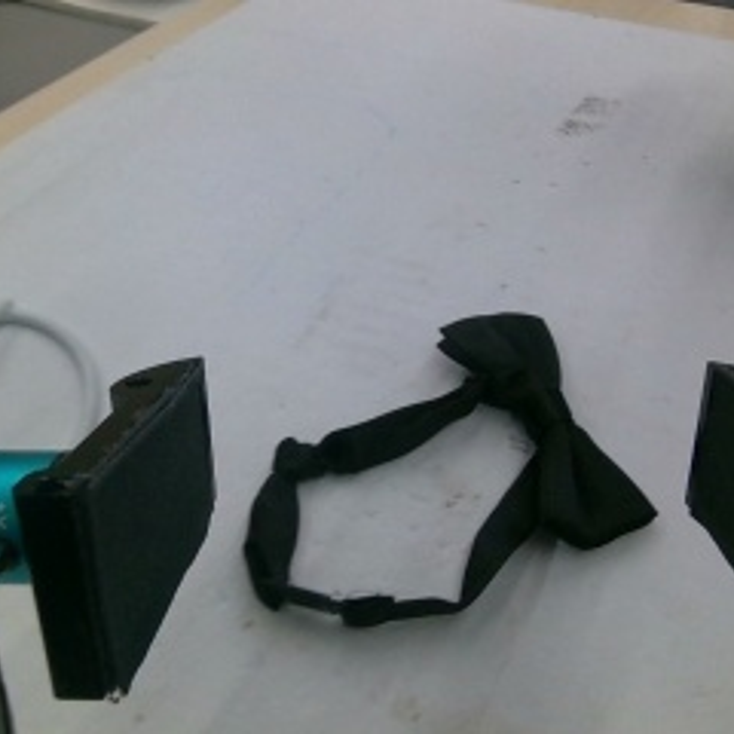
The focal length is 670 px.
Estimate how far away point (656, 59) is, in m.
0.430
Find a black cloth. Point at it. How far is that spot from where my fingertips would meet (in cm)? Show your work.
Where the fingertips would meet: pixel (442, 410), depth ≈ 11.4 cm
Black cloth: pixel (576, 496), depth ≈ 20.4 cm
Ahead = object depth - fingertip depth = 20.4 - 11.4 = 9.0 cm
Right of the fingertips ≈ 4.9 cm
Down from the fingertips ≈ 3.3 cm
Straight-line distance = √(ahead² + right² + down²) = √(9.0² + 4.9² + 3.3²) = 10.8 cm
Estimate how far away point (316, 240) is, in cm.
31.6
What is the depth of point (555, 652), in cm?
19.0
